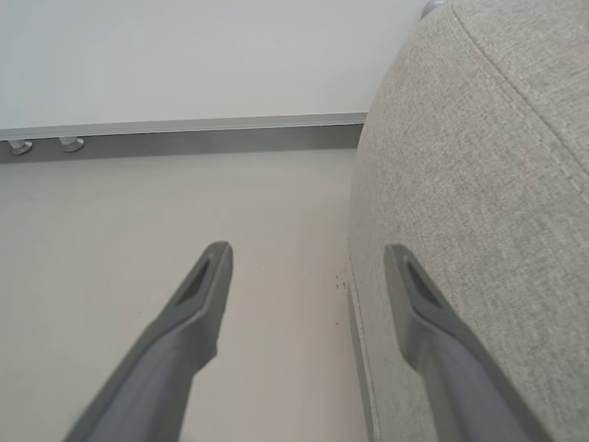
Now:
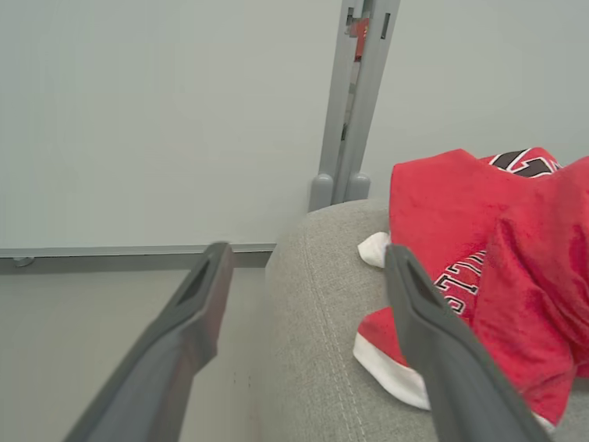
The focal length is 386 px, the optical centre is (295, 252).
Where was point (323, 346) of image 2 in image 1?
[558, 179]
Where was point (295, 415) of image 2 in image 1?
[482, 328]
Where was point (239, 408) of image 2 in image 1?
[323, 315]
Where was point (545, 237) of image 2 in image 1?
out of view
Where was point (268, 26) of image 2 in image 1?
out of view
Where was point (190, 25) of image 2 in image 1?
out of view
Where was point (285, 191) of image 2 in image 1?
[385, 28]
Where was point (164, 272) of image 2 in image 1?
[227, 155]
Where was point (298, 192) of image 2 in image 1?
[403, 28]
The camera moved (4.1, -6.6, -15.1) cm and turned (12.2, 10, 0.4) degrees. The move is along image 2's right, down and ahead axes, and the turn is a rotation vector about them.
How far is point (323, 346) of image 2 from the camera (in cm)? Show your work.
In image 1: (558, 179)
Lens distortion: small
Corrected for the turn = (558, 179) rotated by (-12.2, -10, -0.4) degrees = (465, 264)
Shift in x = 465 - 323 = 142 px
Pixels from centre = 465 - 295 = 170 px
Depth = (focal length * move right - pixels from centre * move ahead) / shift = (386 * 4.1 - 170 * (-15.1)) / 142 = (1582.6 - (-2567)) / 142 = 4149.6 / 142 = 29.2 cm
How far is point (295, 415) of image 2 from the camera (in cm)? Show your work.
In image 1: (482, 328)
Lens distortion: small
Corrected for the turn = (482, 328) rotated by (-12.2, -10, -0.4) degrees = (414, 409)
Shift in x = 414 - 295 = 119 px
Pixels from centre = 414 - 295 = 119 px
Depth = (focal length * move right - pixels from centre * move ahead) / shift = (386 * 4.1 - 119 * (-15.1)) / 119 = (1582.6 - (-1796.9)) / 119 = 3379.5 / 119 = 28.4 cm
